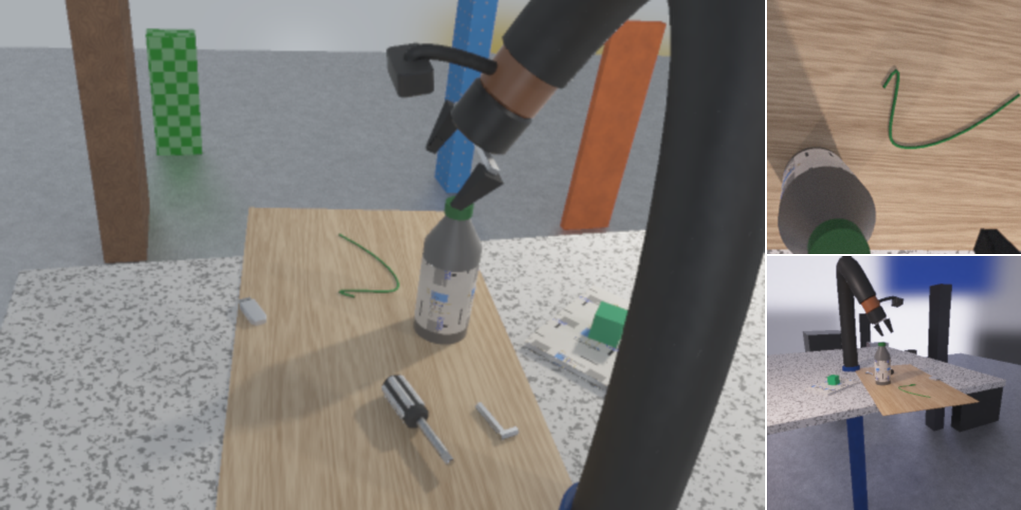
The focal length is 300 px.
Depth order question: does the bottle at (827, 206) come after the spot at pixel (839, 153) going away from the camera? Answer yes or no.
No
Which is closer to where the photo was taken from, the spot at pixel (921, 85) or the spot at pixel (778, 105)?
The spot at pixel (778, 105)
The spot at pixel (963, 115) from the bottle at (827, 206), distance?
21.5 cm
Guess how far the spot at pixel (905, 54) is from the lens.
30.8 cm
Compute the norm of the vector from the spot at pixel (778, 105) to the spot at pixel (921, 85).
14.3 cm
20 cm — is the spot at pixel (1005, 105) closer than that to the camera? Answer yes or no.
No
